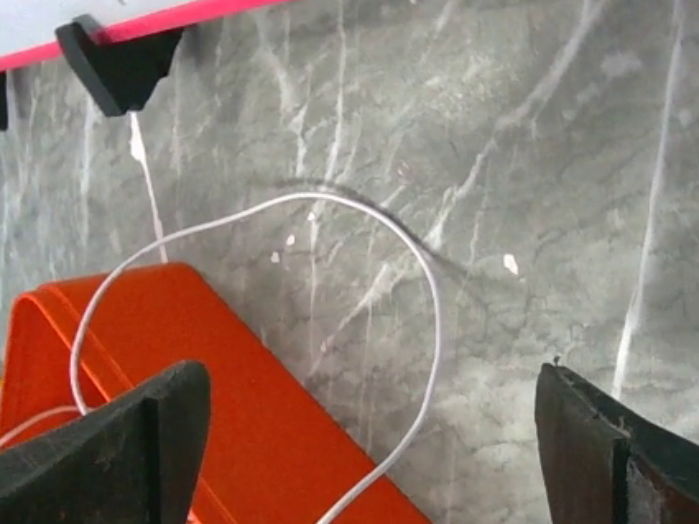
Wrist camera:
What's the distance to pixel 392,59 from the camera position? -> 19.8 centimeters
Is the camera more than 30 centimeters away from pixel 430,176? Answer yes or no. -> No
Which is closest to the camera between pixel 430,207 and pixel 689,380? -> Pixel 689,380
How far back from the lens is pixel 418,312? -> 20.5 centimeters
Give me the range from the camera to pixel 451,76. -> 18.5 centimeters
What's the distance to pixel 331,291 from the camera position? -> 22.9 centimeters
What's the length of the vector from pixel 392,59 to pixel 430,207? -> 4.2 centimeters
